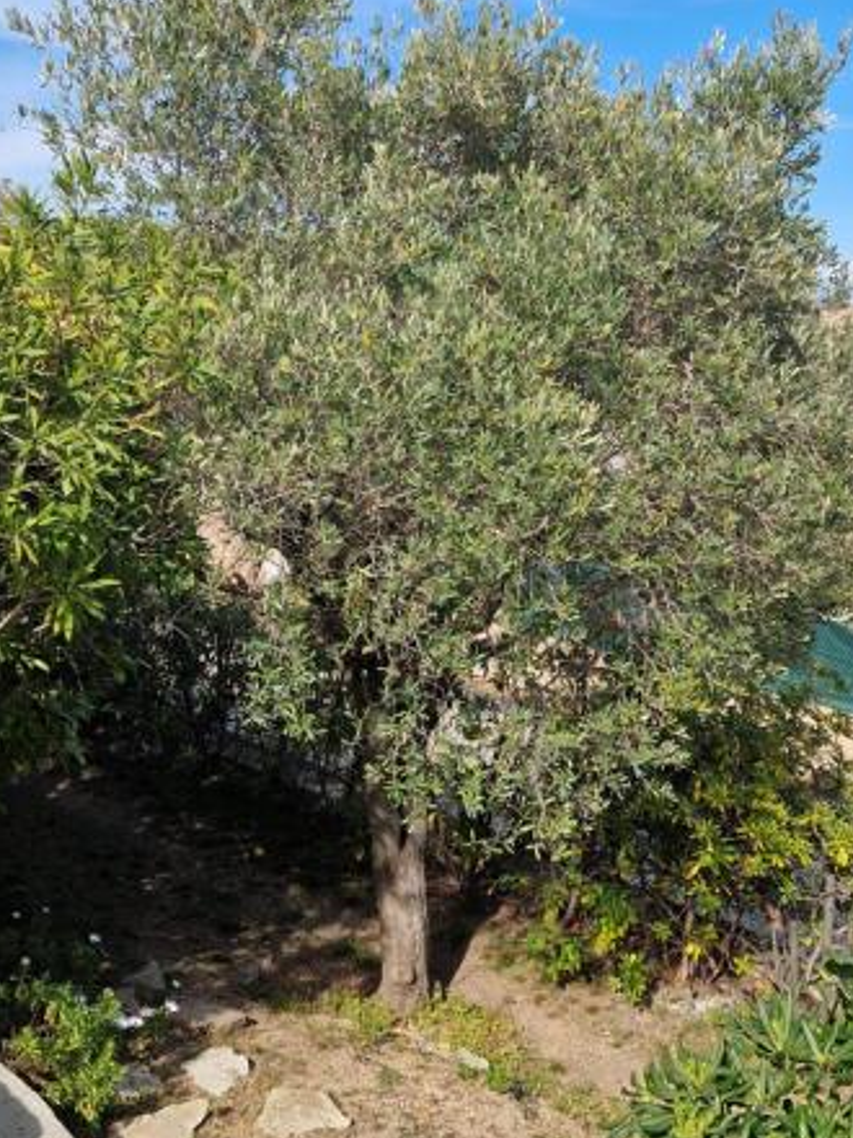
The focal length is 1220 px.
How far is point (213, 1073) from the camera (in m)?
7.176
